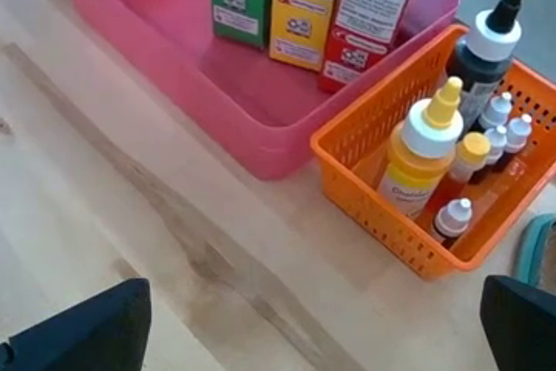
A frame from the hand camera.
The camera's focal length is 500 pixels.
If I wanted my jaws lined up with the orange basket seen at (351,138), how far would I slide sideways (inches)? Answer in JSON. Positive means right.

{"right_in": 1.3}

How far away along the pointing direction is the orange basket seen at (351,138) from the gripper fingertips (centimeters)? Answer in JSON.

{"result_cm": 21.9}

